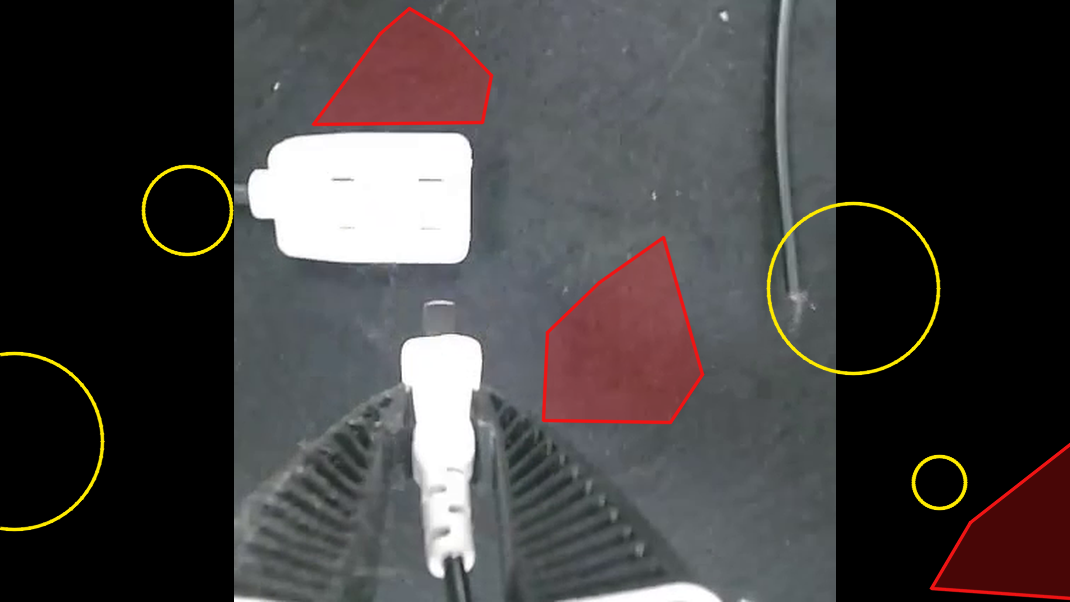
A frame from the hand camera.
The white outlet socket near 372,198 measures 33 mm across.
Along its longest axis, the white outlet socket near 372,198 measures 58 mm.
